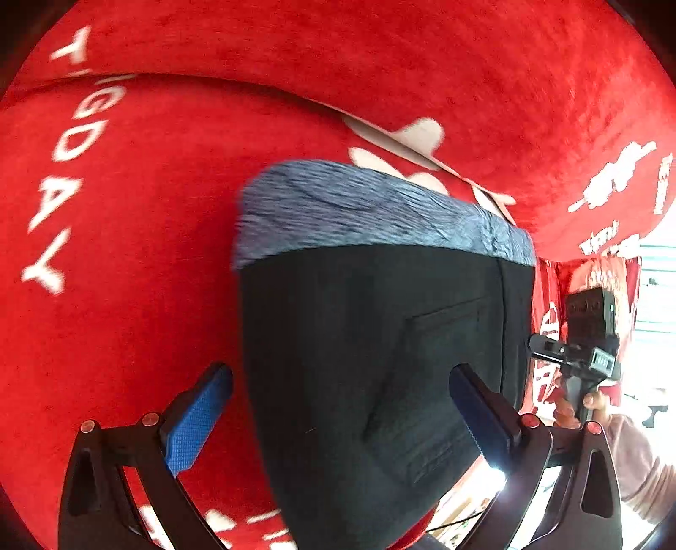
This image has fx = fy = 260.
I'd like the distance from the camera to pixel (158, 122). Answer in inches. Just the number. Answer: 3.8
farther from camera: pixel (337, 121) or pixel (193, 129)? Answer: pixel (337, 121)
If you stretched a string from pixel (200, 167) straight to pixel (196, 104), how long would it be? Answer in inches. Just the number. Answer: 1.9
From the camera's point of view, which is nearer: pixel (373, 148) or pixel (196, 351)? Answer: pixel (196, 351)
